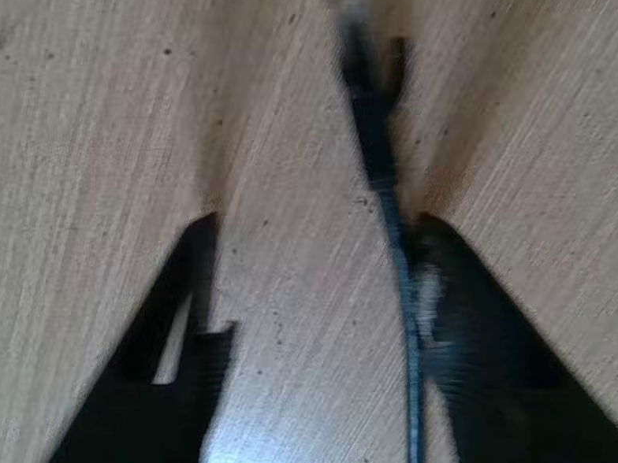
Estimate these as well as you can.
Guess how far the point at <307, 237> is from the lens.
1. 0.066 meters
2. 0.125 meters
2
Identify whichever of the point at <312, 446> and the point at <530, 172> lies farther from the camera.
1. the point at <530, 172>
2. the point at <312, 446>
2
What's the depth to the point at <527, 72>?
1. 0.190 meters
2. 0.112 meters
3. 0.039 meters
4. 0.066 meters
2
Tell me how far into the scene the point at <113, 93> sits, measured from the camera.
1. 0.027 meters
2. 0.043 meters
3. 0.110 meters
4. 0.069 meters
3
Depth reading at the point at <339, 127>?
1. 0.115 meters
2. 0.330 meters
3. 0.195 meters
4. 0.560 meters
1
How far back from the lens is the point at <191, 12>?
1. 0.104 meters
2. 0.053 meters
1
